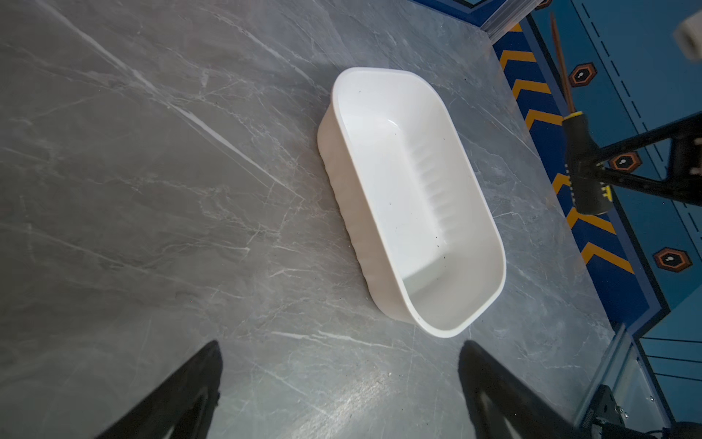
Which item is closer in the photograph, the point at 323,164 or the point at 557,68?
the point at 323,164

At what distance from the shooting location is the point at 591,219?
564 millimetres

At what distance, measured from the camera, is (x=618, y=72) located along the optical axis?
51.7cm

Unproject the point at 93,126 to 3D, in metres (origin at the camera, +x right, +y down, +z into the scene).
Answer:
(-0.180, -0.060, 0.176)

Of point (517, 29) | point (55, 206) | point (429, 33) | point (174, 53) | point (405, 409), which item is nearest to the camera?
point (55, 206)

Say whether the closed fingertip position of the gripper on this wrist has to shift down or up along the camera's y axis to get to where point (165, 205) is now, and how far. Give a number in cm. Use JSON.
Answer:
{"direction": "up", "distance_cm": 5.9}

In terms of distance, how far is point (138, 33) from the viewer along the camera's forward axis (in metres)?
0.21

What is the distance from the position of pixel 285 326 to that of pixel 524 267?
1.340 feet

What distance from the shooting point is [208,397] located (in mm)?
83

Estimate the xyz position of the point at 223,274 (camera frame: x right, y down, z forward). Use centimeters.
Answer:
(-9.5, 4.3, 19.1)

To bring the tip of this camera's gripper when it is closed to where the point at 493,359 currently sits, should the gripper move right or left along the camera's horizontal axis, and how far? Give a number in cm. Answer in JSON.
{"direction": "right", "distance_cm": 5.1}

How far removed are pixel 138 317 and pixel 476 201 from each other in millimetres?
331

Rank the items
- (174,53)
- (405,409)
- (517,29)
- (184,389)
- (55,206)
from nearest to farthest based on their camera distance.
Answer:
(184,389), (55,206), (174,53), (405,409), (517,29)

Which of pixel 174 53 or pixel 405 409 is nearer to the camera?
pixel 174 53

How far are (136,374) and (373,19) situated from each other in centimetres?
48.2

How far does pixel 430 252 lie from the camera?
30.9 cm

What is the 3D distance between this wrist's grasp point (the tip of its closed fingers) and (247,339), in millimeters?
125

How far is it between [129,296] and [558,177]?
83.2cm

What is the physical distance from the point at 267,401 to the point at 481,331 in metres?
0.27

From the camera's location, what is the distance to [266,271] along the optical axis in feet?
0.68

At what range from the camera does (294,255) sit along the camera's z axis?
223 mm

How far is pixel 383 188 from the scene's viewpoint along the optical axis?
29.7 cm

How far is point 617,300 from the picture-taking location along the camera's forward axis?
0.55 metres

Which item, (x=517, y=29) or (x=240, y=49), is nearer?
(x=240, y=49)

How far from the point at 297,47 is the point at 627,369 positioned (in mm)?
827

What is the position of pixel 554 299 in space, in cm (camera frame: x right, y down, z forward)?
(37.3, 13.9, 43.5)

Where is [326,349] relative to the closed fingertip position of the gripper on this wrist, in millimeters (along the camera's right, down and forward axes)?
(-15, 59, 121)
